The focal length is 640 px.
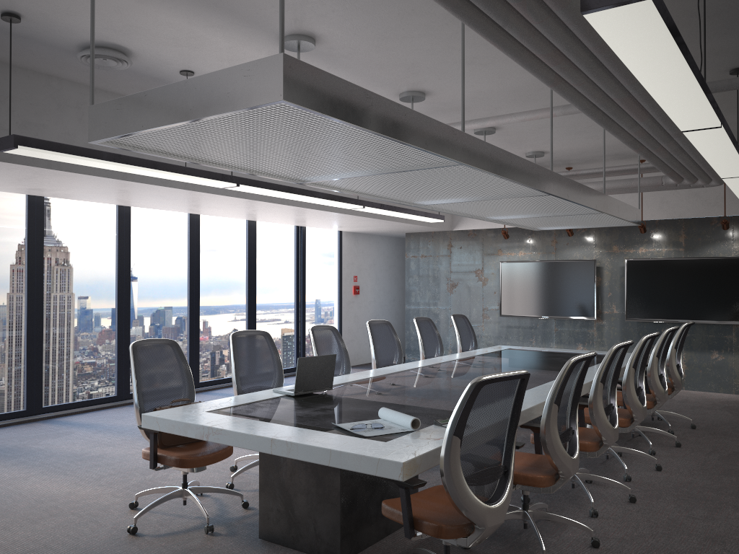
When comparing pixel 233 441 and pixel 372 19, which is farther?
pixel 372 19

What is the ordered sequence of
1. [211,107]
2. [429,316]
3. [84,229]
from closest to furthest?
[211,107]
[84,229]
[429,316]

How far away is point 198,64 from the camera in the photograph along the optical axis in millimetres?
5233

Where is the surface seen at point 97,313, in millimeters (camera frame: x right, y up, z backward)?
(-3391, -455, -7986)

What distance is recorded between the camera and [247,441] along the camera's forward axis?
11.3 ft

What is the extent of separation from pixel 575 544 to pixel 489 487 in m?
1.19

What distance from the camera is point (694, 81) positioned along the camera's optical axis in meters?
2.83

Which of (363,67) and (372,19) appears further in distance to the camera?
(363,67)

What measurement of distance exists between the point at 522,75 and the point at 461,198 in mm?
1163

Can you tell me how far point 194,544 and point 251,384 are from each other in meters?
1.58

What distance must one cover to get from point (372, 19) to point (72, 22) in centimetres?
206

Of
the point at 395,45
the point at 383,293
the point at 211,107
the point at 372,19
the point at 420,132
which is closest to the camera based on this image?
the point at 211,107

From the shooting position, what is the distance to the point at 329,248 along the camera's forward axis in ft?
38.5

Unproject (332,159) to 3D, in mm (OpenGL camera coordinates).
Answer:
(-227, 716, -3907)

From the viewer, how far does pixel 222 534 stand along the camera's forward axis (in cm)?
397

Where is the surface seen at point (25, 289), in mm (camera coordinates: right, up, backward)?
(-3897, -143, -7252)

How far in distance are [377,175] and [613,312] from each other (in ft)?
22.4

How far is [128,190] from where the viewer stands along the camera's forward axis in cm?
675

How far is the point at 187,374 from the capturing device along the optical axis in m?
4.61

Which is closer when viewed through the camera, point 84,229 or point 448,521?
point 448,521

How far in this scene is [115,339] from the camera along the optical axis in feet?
26.8

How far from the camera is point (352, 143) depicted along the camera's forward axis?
3.45 metres

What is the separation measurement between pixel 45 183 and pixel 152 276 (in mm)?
2556
